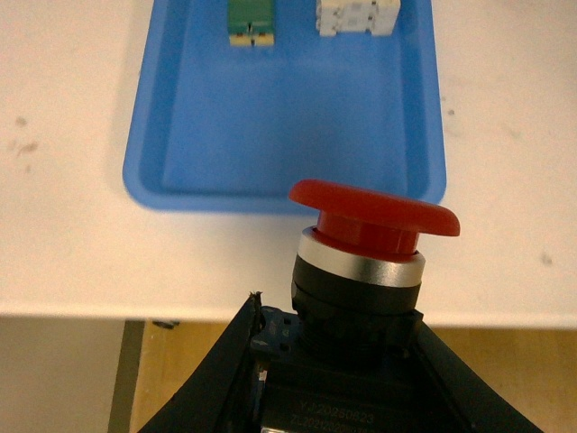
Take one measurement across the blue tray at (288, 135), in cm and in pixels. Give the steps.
Physical size: about 26.0 cm
Opposite edges: (134, 107), (439, 107)
Size in the image = 439 - 134 = 305 px
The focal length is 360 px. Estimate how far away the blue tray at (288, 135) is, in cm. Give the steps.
Distance from the camera = focal length * physical size / size in the image = 360 * 26.0 / 305 = 30.7 cm
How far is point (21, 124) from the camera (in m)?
0.34
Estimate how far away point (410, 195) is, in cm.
30.6
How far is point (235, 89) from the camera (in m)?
0.35
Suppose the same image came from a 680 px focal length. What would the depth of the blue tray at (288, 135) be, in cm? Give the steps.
Distance from the camera = focal length * physical size / size in the image = 680 * 26.0 / 305 = 58.0 cm
